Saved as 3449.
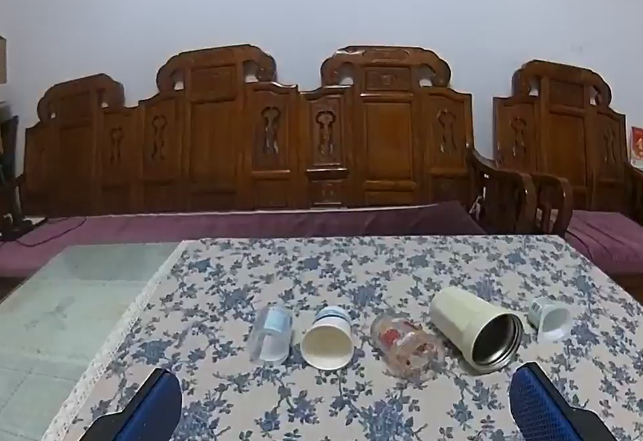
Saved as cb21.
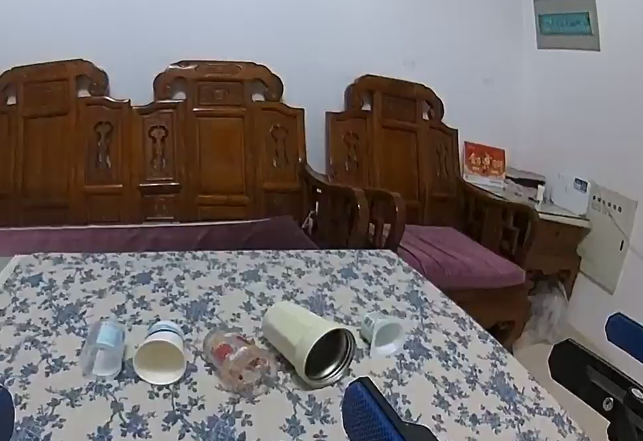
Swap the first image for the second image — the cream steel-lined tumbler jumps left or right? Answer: Left.
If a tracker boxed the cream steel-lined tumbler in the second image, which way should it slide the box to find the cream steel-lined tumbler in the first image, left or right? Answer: Right.
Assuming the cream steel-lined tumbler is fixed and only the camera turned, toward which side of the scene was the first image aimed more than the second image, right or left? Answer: Left.
